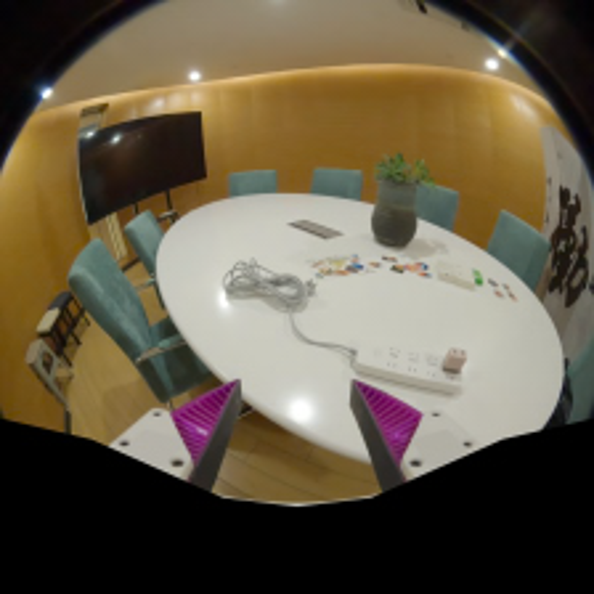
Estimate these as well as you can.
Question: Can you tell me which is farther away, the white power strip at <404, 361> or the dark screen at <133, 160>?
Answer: The dark screen

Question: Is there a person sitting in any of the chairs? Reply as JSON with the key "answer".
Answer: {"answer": "no"}

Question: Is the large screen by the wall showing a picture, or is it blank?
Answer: Blank and dark

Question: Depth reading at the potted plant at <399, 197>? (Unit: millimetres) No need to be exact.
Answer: 766 mm

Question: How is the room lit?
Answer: The room is lit by ceiling spotlights and a warm glow along the top of the wall.

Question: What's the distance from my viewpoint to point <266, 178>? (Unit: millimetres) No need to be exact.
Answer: 2032 mm

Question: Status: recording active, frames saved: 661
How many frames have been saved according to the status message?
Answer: 661 frames

